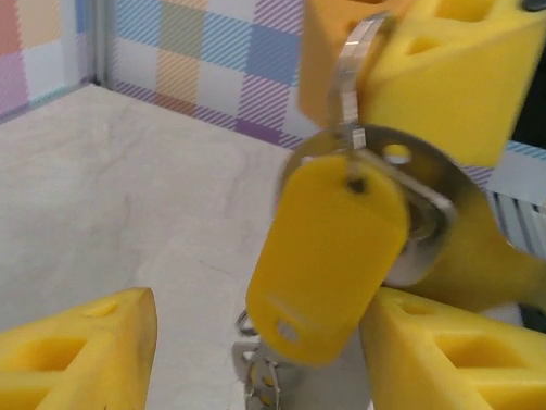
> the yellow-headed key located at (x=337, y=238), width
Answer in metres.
Approx. 0.021 m.
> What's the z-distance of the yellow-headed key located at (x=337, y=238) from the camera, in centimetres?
Approx. 7.2 cm.
